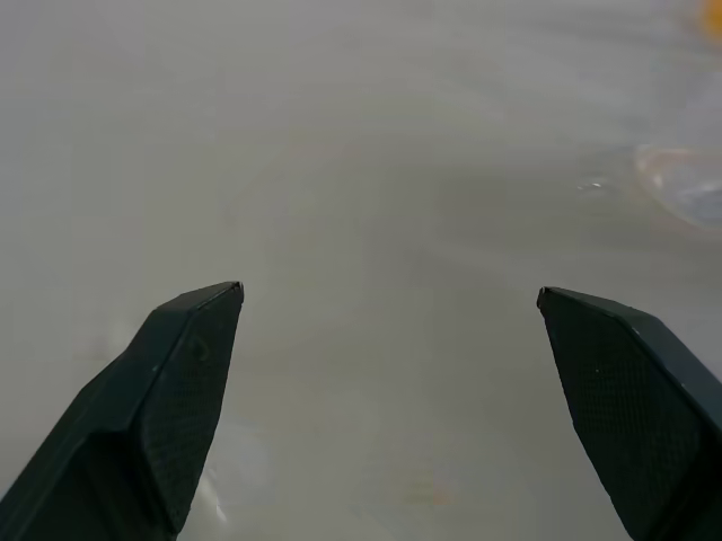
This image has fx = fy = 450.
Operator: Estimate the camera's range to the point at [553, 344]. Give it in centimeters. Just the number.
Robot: 9.7
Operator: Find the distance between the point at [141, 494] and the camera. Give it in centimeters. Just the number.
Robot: 6.0
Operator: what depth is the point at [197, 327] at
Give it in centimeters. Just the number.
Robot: 7.4
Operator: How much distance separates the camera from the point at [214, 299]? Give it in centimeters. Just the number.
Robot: 8.3
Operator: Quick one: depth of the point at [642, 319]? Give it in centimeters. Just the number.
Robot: 7.3
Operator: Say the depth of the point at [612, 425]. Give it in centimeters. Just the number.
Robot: 7.3
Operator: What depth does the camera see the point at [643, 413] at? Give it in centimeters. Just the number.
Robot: 6.5
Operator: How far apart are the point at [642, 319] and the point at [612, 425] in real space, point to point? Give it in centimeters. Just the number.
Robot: 1.8
